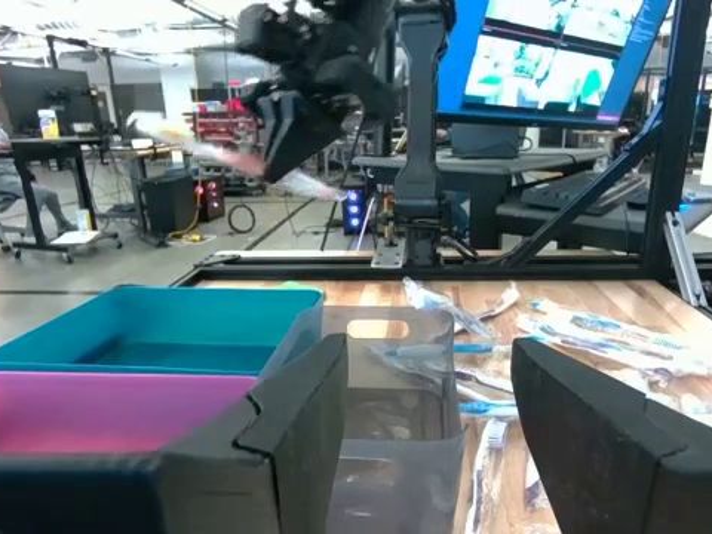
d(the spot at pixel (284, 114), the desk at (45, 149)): 148.8 inches.
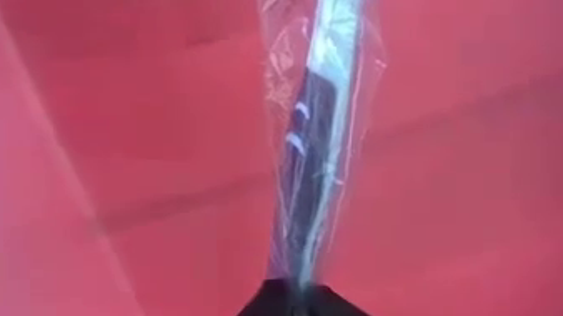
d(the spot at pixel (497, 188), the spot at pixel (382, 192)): 1.4 inches.
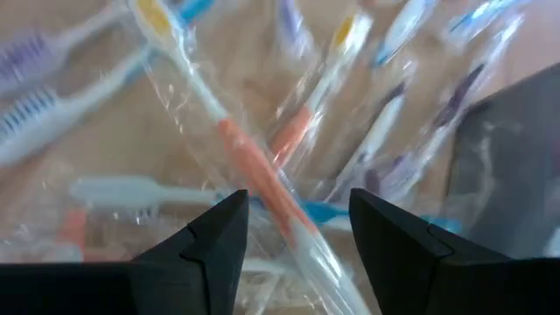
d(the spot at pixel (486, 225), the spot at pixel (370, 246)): 5.5 inches.
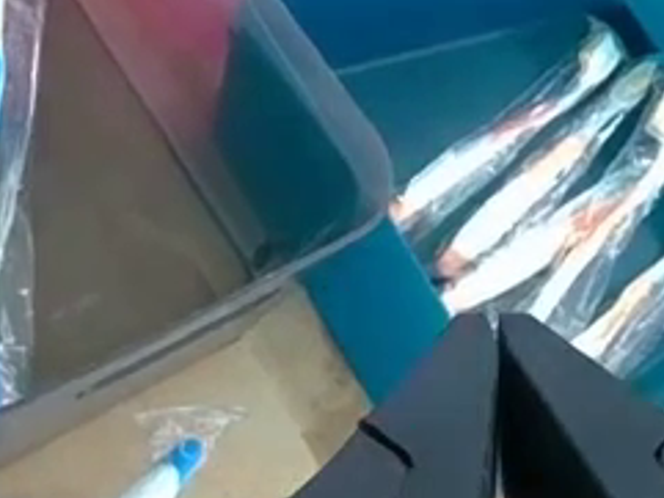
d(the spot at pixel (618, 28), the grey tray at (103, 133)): 10.5 inches.
